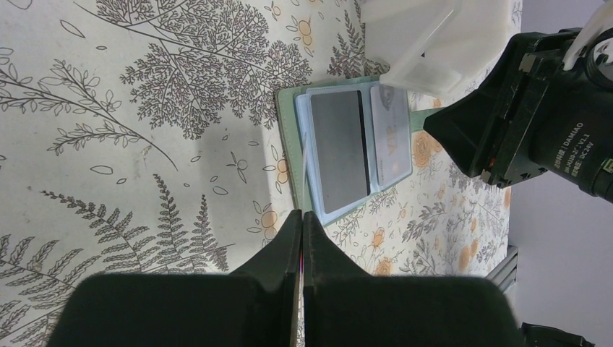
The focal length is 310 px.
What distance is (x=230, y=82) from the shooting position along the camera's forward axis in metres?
0.178

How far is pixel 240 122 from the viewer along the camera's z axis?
0.184 meters

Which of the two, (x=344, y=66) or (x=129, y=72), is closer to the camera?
(x=129, y=72)

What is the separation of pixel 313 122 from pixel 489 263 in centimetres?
50.1

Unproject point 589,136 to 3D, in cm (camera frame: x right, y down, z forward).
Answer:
(15.1, -2.2, 16.5)

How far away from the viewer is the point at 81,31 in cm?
12.9

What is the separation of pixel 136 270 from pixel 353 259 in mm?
176

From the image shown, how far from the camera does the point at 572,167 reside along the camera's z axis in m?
0.175

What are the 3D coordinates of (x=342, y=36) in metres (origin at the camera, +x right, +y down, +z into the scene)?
(0.026, -0.108, 0.239)

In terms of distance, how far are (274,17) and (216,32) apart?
0.044 m

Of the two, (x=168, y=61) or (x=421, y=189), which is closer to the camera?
(x=168, y=61)

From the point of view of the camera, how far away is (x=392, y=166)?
0.927 ft

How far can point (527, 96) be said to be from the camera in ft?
0.584

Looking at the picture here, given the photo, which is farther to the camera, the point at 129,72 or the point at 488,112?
the point at 488,112

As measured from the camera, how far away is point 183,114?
0.161 metres

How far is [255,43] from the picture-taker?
187 millimetres

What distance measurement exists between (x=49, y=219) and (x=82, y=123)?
0.042 meters

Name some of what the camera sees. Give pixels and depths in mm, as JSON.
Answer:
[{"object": "dark grey card", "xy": [338, 147], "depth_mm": 230}, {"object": "white tray", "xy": [426, 36], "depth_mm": 211}]
